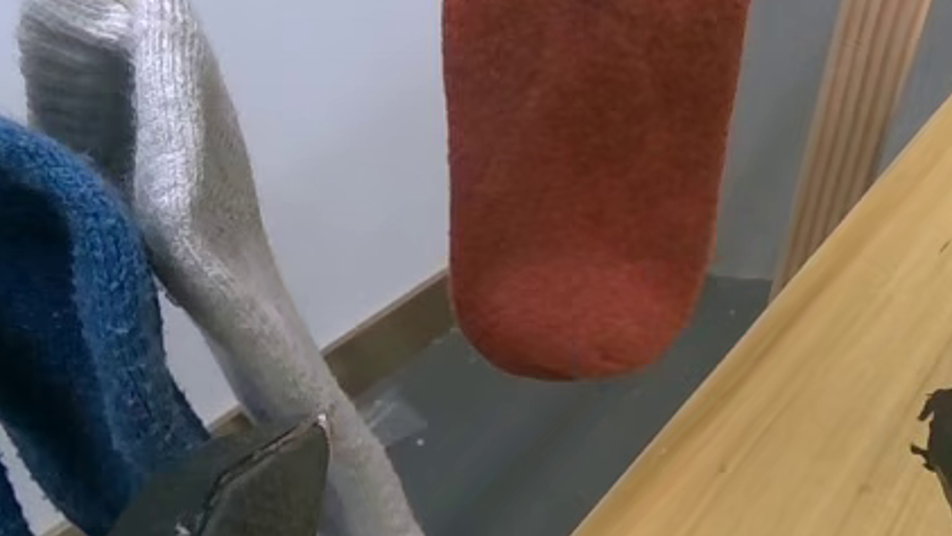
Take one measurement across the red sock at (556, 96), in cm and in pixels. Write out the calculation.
Physical size ~ 7.9 cm
Opposite edges: (447, 84), (728, 115)
Apparent size = sqrt((728 - 447)**2 + (115 - 84)**2) = 283 px
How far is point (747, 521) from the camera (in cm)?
26.5
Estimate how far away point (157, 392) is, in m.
0.125
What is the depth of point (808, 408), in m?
0.298
